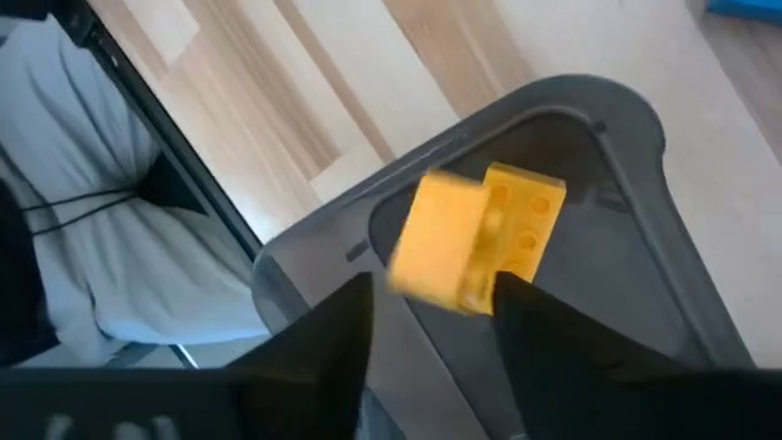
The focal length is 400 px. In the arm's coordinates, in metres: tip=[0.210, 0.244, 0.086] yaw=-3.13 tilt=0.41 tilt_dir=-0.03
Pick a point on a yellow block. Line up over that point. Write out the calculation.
Yellow block: at (471, 238)
Spot straight below the gripper: (457, 258)
Offset right in the picture ~ 0.004 m
Offset up in the picture ~ 0.006 m
Picture right, in the arm's axes = (cos(yaw), sin(yaw)) = (cos(-3.13), sin(-3.13)) = (-1.000, -0.012)
Picture up, in the arm's axes = (-sin(yaw), cos(yaw)) = (0.012, -1.000)
Move = offset right * picture right + offset up * picture up = 0.004 * (-1.000, -0.012) + 0.006 * (0.012, -1.000) = (-0.004, -0.006) m
Target = tip + move = (0.210, 0.244) + (-0.004, -0.006) = (0.206, 0.238) m
Length of the move = sqrt((-0.004)**2 + (-0.006)**2) = 0.007 m
Lined up before the move (within 0.02 m)? 0.007 < 0.02, so yes
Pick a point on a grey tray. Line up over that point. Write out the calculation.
Grey tray: at (635, 159)
Spot straight below the gripper: (457, 258)
Offset right in the picture ~ 0.055 m
Offset up in the picture ~ 0.023 m
Picture right, in the arm's axes = (cos(yaw), sin(yaw)) = (cos(-3.13), sin(-3.13)) = (-1.000, -0.012)
Picture up, in the arm's axes = (-sin(yaw), cos(yaw)) = (0.012, -1.000)
Move = offset right * picture right + offset up * picture up = 0.055 * (-1.000, -0.012) + 0.023 * (0.012, -1.000) = (-0.055, -0.024) m
Target = tip + move = (0.210, 0.244) + (-0.055, -0.024) = (0.155, 0.220) m
Length of the move = sqrt((-0.055)**2 + (-0.024)**2) = 0.060 m
Lined up before the move (within 0.02 m)? 0.060 >= 0.02, so no
